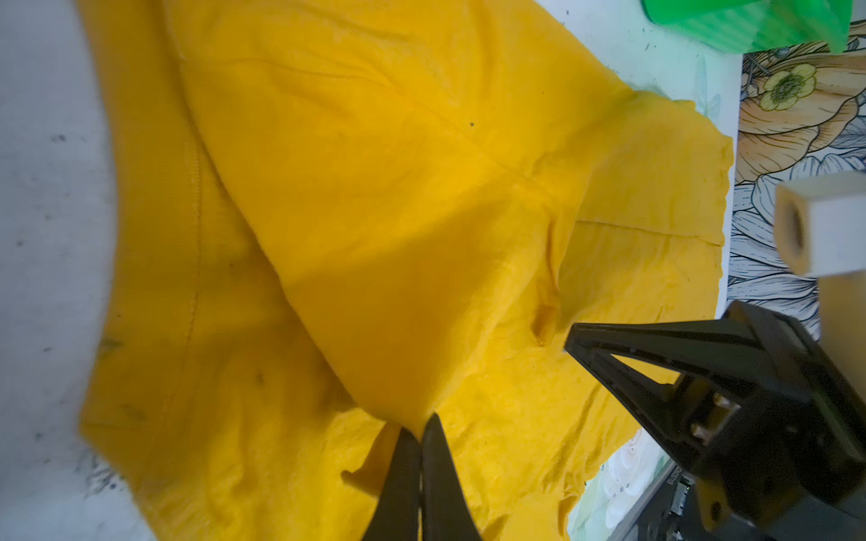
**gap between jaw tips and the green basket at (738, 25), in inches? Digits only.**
16.9

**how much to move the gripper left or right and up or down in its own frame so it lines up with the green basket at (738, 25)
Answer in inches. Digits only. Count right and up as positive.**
[11.6, 5.6]

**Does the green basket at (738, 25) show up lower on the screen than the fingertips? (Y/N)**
N

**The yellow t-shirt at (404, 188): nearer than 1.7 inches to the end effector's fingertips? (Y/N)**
N

